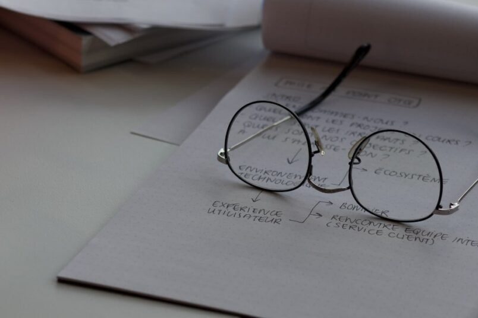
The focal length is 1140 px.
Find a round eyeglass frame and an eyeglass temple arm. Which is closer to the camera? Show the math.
Round eyeglass frame: at (350, 162), depth: about 59.6 cm
Eyeglass temple arm: at (312, 102), depth: about 68.8 cm
Comparison: 59.6 < 68.8
Closer: round eyeglass frame
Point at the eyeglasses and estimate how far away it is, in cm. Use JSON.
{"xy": [373, 159], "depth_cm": 62.9}
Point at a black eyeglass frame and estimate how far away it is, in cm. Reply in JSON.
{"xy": [361, 146], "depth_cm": 59.8}
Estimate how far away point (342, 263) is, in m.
0.550
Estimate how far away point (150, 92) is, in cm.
70.0
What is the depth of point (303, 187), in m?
0.608
